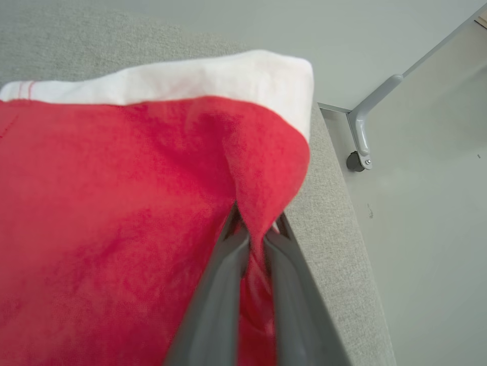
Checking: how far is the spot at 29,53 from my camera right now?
159mm
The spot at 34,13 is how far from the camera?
176mm
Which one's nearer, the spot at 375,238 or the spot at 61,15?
the spot at 61,15
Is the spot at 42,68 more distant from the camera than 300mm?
no
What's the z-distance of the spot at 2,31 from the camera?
158mm
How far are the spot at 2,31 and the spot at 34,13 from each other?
30mm
